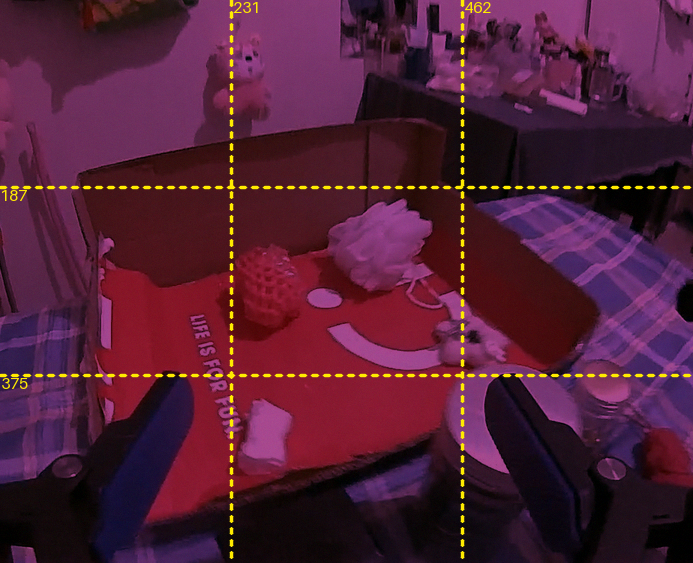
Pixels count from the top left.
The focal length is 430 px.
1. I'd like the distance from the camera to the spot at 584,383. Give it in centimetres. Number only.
22.8
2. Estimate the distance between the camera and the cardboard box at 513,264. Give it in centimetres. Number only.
37.3
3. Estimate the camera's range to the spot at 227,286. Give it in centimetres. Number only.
41.3
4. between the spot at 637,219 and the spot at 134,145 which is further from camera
spot at 637,219
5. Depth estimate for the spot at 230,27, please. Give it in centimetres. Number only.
104.0
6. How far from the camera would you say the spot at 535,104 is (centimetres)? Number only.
104.7
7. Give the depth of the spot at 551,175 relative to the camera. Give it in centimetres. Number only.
94.2
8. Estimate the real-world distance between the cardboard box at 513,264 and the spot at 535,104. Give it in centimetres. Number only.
90.6
